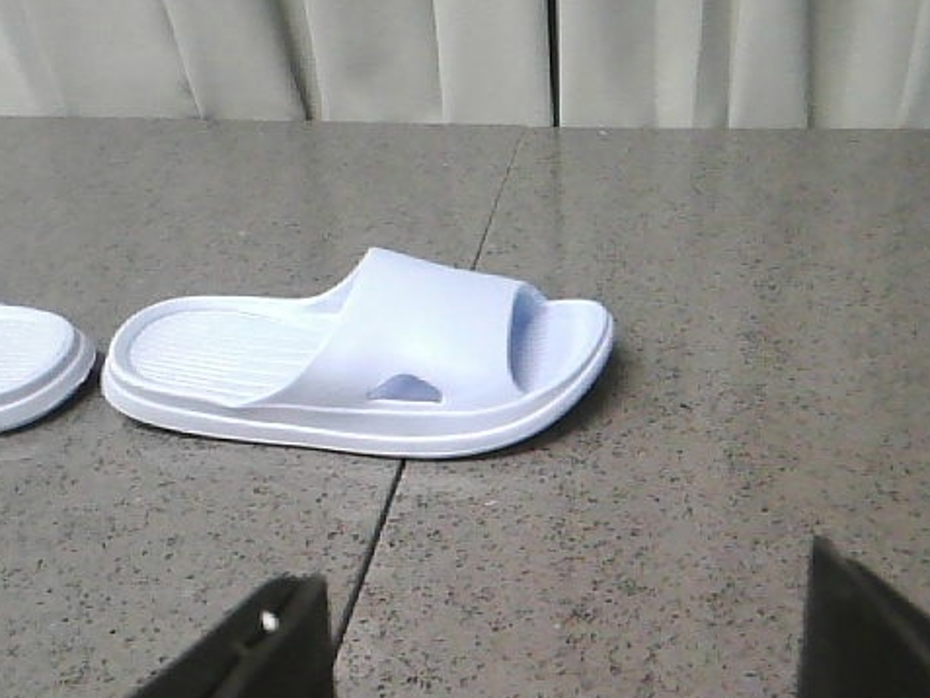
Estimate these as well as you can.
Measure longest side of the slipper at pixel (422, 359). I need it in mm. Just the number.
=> 229
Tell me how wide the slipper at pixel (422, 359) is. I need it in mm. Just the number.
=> 95
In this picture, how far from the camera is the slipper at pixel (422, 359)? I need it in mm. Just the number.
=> 416
